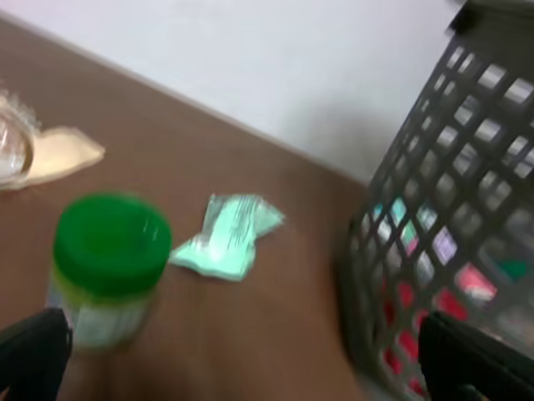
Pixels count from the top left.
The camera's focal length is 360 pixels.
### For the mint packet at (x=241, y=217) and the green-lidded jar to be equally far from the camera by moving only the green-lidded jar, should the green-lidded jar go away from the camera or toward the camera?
Away from the camera.

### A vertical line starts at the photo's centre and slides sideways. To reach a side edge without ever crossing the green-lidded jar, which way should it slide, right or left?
Right.

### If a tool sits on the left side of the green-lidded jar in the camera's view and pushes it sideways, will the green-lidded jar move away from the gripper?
No.

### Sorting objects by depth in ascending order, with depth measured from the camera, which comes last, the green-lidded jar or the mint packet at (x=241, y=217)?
The mint packet.

